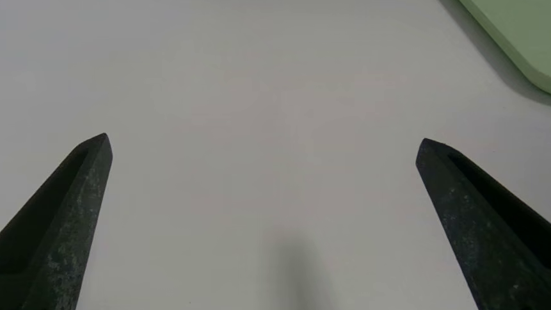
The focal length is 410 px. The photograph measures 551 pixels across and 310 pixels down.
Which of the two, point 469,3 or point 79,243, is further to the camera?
point 469,3

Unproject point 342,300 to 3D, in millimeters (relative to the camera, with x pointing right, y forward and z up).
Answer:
(27, 175, -61)

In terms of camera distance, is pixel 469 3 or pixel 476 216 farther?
pixel 469 3

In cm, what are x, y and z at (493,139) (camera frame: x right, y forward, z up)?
(11.7, 23.7, 0.8)

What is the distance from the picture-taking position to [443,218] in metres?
0.114

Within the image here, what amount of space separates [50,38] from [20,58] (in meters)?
0.034

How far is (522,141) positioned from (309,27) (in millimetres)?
167

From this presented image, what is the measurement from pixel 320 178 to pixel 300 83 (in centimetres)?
8.3

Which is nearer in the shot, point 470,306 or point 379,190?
point 470,306

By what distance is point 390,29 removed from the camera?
0.319 metres

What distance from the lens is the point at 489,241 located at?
9.3 cm

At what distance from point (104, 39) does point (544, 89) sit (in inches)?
12.43

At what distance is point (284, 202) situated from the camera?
21.1cm

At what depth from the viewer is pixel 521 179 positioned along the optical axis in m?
0.217

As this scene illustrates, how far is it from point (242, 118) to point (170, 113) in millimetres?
48

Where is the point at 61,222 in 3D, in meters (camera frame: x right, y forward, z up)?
(-0.044, 0.080, -0.014)

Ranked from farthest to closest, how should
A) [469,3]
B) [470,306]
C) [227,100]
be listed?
[469,3]
[227,100]
[470,306]

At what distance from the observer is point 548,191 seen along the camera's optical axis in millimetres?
211

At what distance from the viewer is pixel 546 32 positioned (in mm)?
303

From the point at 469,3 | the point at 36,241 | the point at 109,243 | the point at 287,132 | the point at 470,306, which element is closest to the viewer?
the point at 36,241

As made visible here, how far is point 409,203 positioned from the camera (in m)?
0.209

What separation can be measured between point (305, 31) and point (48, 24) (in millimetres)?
233

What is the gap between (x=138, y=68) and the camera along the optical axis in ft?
0.985
